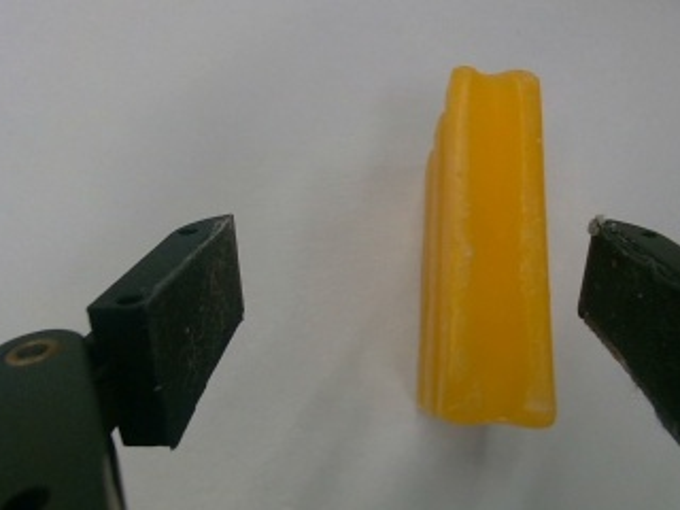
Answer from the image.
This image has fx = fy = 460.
[request] Find the distance between the yellow block seen at (489, 256) and the camera.
a) 5 inches
b) 20 inches
c) 40 inches
d) 10 inches
[reply] a
[request] What distance separates the surface at (32, 302) from the camera?
a) 8 inches
b) 4 inches
[reply] a
[request] I want to know how far the surface at (389, 341) is from the camera.
a) 14 inches
b) 7 inches
[reply] b
[request] Guess how far the surface at (247, 120) is from the lens.
a) 9 inches
b) 16 inches
[reply] a
[request] Could you check which is nearer to the camera, the surface at (678, 69) or the surface at (362, 457)?
a) the surface at (362, 457)
b) the surface at (678, 69)
[reply] a
[request] Please tell me the depth of the surface at (678, 489) as seen from the camera.
a) 12 inches
b) 6 inches
[reply] b
[request] What's the z-distance of the surface at (468, 460) from the camera?
a) 4 inches
b) 7 inches
c) 11 inches
d) 18 inches
[reply] b
